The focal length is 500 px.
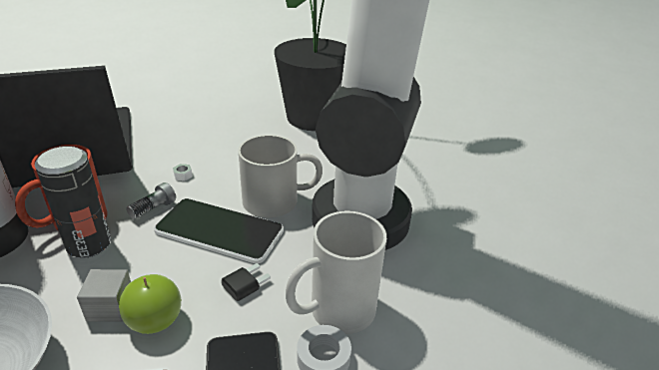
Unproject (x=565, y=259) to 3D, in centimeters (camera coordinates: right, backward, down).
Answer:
(30.9, -64.7, 9.8)

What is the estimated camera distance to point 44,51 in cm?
113.9

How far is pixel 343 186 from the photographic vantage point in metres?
0.625

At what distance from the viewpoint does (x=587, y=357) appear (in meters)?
0.526

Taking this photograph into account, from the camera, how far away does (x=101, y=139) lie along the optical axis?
70.3 cm

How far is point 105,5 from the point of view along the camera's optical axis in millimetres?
1432

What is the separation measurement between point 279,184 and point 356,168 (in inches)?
5.24

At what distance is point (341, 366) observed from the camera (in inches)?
19.10

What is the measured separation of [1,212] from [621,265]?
775mm

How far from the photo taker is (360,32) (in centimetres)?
50.8

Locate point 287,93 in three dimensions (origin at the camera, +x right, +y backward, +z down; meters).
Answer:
(-0.074, -0.861, -0.160)

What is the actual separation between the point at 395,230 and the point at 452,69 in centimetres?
65.1

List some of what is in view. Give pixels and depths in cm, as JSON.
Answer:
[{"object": "phone", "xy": [220, 230], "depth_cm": 65.3}, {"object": "block", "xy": [103, 294], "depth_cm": 51.8}]

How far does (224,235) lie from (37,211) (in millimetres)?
268

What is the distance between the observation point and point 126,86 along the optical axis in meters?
1.010
